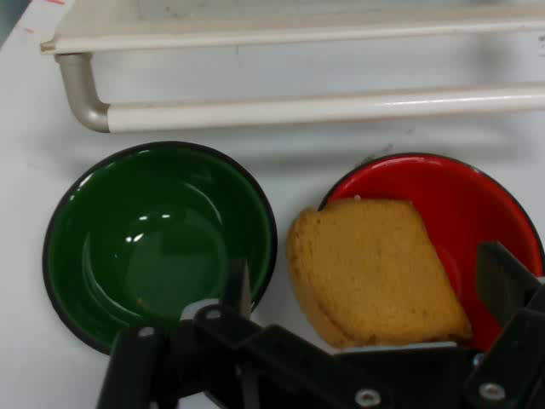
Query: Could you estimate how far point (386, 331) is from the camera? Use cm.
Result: Approximately 30.1cm.
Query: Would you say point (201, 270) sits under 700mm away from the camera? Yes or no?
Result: Yes
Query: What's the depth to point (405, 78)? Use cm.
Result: Its depth is about 45.6cm.
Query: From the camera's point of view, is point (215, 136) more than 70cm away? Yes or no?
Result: No
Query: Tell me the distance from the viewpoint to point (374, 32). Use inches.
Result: Depth: 10.4in.
